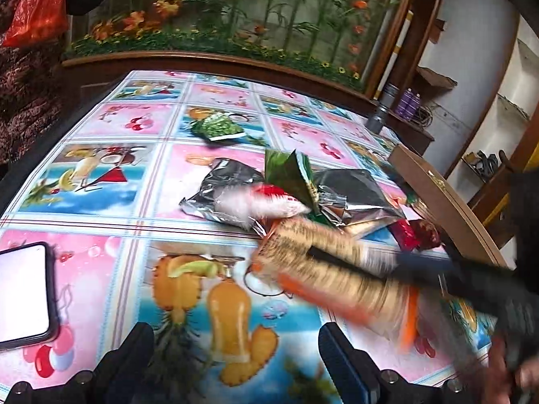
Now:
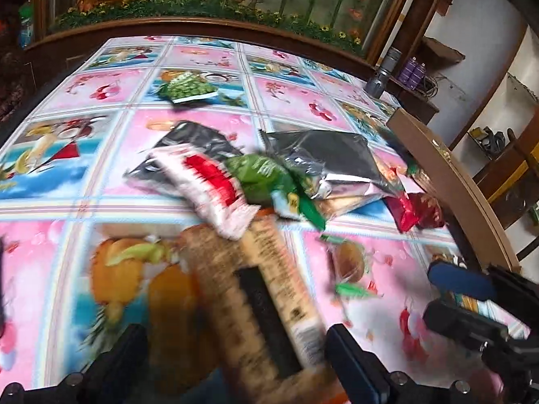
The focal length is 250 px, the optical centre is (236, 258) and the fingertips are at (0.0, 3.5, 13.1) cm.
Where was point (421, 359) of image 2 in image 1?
[430, 355]
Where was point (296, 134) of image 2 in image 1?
[318, 173]
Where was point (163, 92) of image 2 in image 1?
[197, 129]
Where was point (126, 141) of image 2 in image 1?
[169, 171]
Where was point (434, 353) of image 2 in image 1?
[440, 350]
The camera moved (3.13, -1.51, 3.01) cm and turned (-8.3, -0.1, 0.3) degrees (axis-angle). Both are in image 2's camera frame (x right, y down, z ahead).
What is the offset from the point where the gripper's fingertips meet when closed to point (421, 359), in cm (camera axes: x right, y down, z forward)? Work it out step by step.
Match in image 1: (430, 355)
Lens distortion: too large to triangulate
Depth by eye ≈ 14.0 cm
Right of the camera ≈ 14.1 cm
Down from the camera ≈ 7.7 cm
From the fingertips = (right, down, depth) - fingertips = (14.1, 7.7, 14.0) - (0.0, 3.5, 13.1) = (14.1, 4.2, 0.9) cm
Would closing now pinch that exact spot? no
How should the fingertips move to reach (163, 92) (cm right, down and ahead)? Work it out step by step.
Match in image 1: (197, 129)
Lens distortion: too large to triangulate
Depth by eye ≈ 22.6 cm
Right of the camera ≈ -8.2 cm
Down from the camera ≈ -18.6 cm
From the fingertips = (right, down, depth) - fingertips = (-8.2, -18.6, 22.6) - (0.0, 3.5, 13.1) = (-8.2, -22.1, 9.5) cm
Would closing now pinch that exact spot? no
